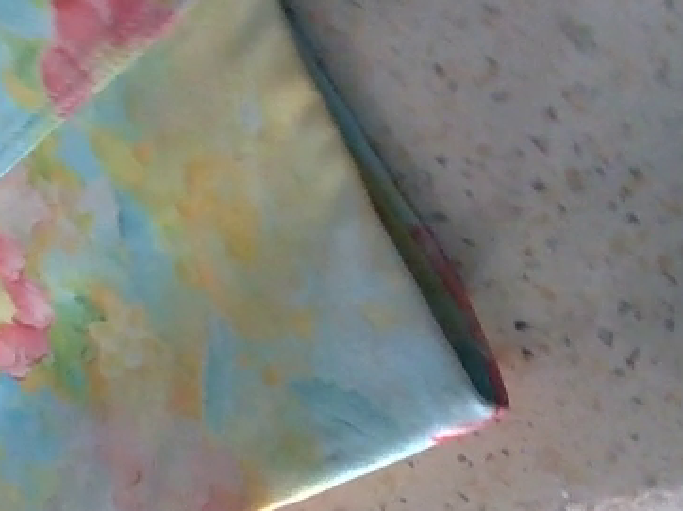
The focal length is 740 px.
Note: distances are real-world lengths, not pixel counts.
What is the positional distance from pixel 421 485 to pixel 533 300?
48 mm

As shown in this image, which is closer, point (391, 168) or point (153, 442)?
point (391, 168)

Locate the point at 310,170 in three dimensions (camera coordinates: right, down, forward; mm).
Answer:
(-6, -16, 141)

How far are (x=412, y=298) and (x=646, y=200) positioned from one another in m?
0.040

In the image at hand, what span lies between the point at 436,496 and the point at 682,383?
54 millimetres

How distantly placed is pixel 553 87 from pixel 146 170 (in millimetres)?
87

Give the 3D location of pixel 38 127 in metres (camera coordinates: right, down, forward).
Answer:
(-0.072, -0.030, 0.169)

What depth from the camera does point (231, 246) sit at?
0.513ft

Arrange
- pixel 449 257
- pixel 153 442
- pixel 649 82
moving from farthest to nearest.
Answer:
pixel 153 442, pixel 449 257, pixel 649 82

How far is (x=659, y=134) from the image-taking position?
119 mm

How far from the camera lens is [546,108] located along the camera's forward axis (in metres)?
0.126

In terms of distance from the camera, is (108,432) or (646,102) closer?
(646,102)

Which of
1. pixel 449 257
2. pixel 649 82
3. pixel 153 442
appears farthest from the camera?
pixel 153 442

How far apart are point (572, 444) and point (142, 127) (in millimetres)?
108

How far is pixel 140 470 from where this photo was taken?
187 mm

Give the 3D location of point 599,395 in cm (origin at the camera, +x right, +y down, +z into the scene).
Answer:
(4.5, 2.4, 13.3)

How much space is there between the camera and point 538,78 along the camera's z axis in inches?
4.93

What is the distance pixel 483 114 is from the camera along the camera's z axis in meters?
0.131

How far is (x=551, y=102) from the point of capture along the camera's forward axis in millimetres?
125

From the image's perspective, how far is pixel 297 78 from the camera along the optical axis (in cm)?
13.9

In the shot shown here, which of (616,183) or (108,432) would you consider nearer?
(616,183)

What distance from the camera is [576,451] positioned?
0.137m
